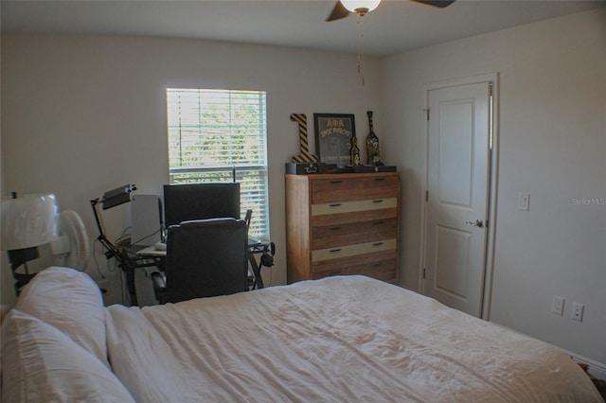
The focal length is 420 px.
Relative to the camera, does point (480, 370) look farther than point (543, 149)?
No

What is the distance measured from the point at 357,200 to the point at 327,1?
1.84 m

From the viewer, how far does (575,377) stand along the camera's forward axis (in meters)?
1.57

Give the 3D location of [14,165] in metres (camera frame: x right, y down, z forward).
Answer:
(-2.16, -0.27, 3.15)

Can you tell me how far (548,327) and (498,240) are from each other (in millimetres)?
715

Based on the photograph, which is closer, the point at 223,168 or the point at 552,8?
the point at 552,8

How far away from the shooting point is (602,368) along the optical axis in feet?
9.11

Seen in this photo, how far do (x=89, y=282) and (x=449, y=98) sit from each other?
3.15m

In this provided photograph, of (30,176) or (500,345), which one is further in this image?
(30,176)

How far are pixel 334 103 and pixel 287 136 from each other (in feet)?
2.08

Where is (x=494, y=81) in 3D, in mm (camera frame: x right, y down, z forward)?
(1510, -943, 3312)

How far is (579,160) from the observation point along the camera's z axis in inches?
111

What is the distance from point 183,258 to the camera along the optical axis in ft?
8.20

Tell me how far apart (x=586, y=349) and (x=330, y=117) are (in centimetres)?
283

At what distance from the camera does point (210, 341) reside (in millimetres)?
1778

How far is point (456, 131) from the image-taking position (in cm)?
365

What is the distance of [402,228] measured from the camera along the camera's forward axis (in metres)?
4.33

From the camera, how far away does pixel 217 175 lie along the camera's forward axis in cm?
380

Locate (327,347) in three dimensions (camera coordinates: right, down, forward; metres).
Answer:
(0.10, 0.60, 1.71)

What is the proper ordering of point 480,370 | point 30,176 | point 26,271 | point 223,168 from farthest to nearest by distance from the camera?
point 223,168 → point 30,176 → point 26,271 → point 480,370

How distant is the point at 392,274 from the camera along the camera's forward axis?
165 inches

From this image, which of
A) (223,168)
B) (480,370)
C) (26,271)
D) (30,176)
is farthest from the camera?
(223,168)

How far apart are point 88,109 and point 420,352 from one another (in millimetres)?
3037
